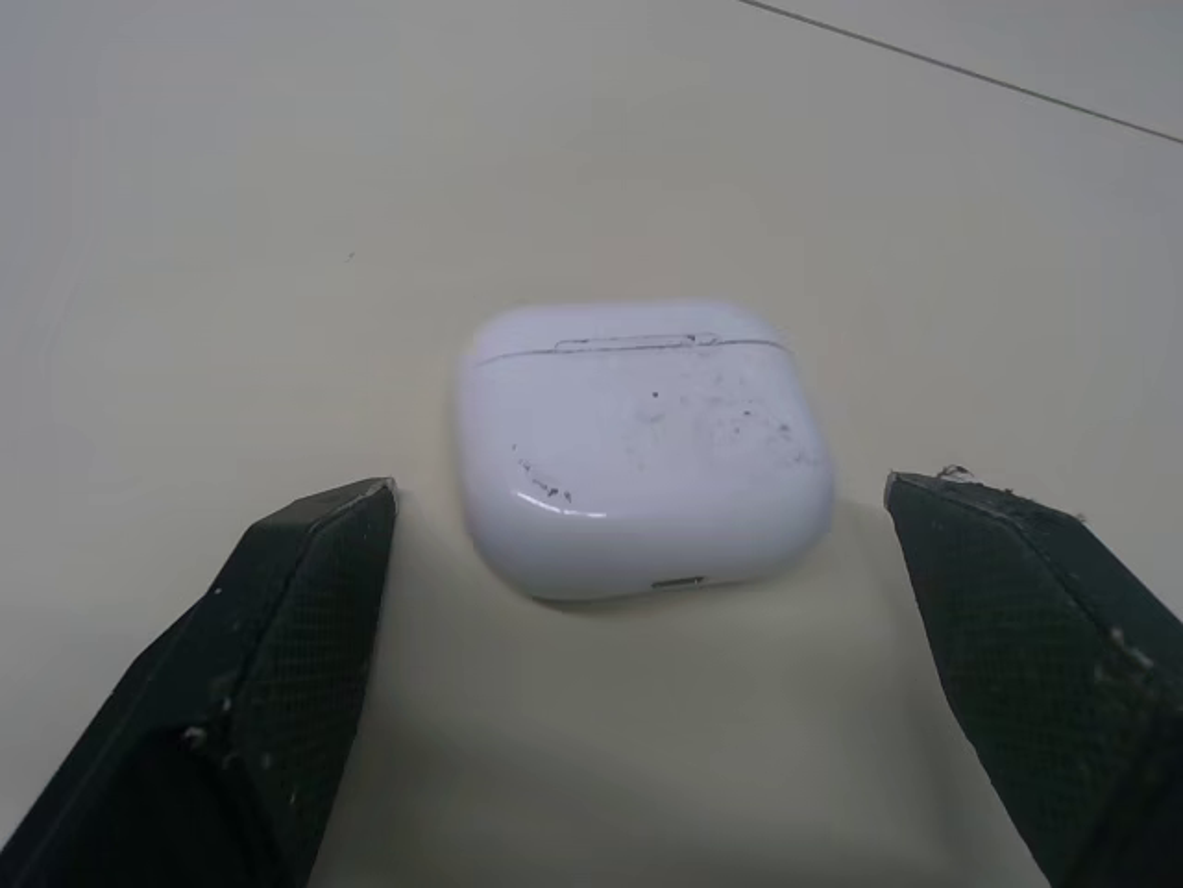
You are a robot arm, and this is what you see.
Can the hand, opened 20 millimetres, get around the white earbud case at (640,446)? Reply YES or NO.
NO

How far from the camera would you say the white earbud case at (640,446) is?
approx. 95 millimetres

